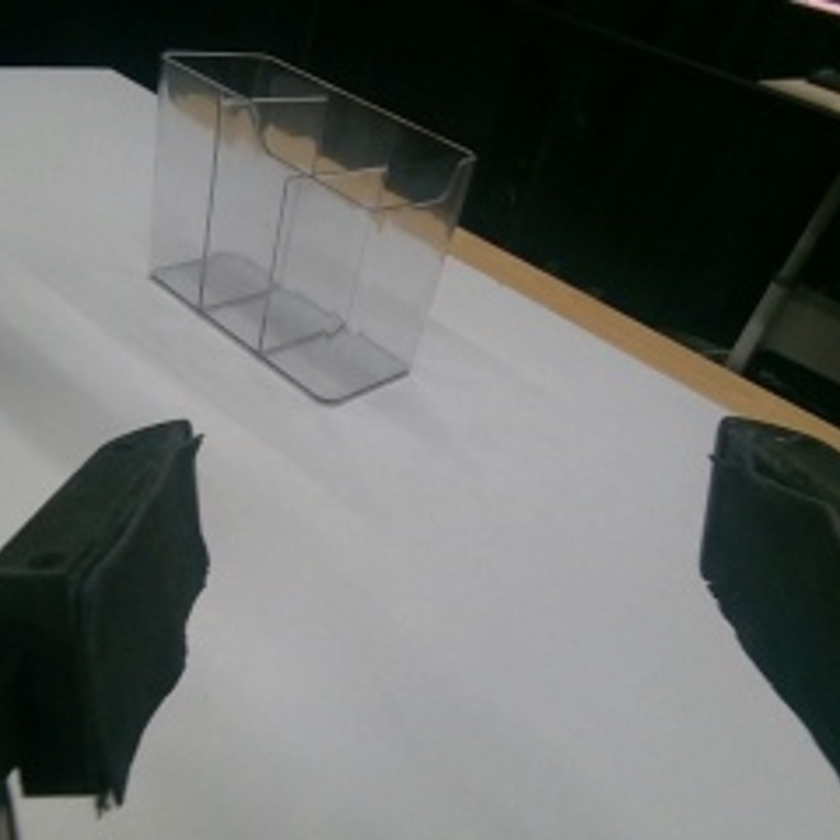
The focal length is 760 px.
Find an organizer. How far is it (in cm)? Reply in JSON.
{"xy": [309, 187], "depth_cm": 27.6}
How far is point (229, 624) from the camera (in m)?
0.216
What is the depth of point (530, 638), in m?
0.239
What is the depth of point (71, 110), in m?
0.521
